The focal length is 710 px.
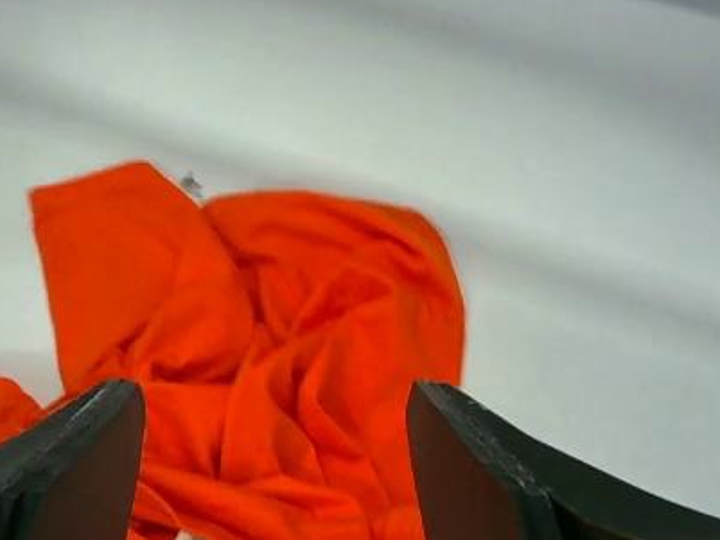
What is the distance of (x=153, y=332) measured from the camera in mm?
405

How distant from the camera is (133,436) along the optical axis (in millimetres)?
142

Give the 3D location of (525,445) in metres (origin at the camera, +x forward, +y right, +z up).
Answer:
(0.103, 0.023, -0.025)

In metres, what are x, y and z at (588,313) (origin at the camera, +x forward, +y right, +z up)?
(0.457, 0.140, -0.027)

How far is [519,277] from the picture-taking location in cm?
46.6

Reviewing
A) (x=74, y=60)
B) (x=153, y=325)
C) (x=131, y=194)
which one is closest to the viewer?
(x=153, y=325)

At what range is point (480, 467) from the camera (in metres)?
0.10

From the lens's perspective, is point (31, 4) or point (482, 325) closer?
point (482, 325)

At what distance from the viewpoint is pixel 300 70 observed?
0.52 metres

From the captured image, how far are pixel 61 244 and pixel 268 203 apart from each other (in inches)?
5.73

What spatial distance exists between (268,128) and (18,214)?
0.19 meters

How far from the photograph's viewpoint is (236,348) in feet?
1.36

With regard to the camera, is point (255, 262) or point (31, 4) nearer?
point (255, 262)

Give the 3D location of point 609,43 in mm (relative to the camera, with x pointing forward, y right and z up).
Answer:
(534, 176, 161)

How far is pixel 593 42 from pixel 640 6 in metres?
0.05

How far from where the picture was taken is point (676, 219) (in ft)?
1.58

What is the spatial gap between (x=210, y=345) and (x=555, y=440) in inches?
8.28

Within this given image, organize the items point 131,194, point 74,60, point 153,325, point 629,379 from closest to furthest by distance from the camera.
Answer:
point 153,325, point 629,379, point 131,194, point 74,60

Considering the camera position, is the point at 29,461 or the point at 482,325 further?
the point at 482,325

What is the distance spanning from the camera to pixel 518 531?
0.09m

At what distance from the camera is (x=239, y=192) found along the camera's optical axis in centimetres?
48.5

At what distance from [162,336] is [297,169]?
15.6 centimetres

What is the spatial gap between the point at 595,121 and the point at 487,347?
181 millimetres
